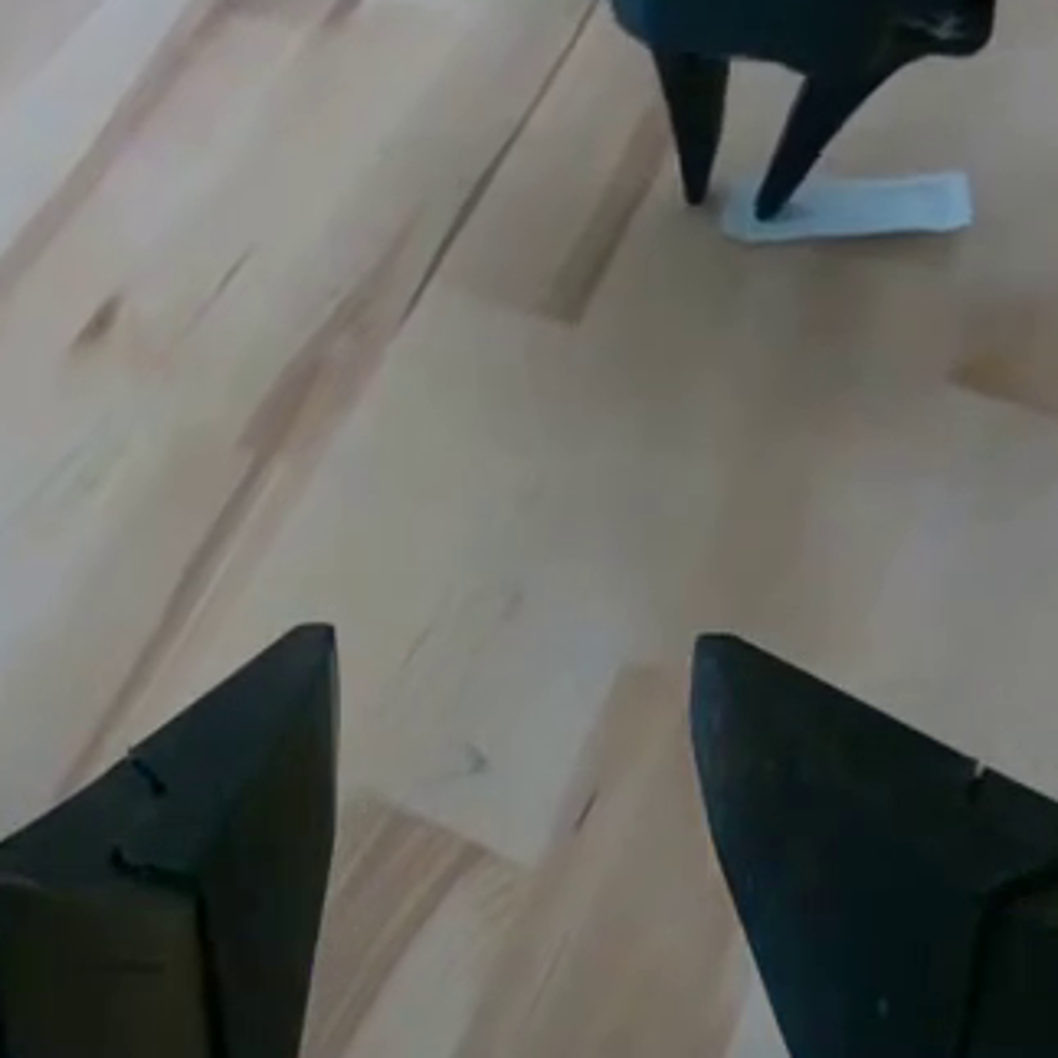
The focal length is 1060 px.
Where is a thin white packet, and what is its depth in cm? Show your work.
Location: (846, 207)
Edge pixels: (724, 213), (970, 200)
Size in the image = sqrt((970 - 724)**2 + (213 - 200)**2) = 246 px
Actual size ~ 6.2 cm
Distance = focal length * actual size / size in the image = 1060 * 6.2 / 246 = 26.7 cm
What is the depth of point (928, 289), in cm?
26.2
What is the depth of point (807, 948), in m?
0.081
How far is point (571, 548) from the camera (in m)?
0.241
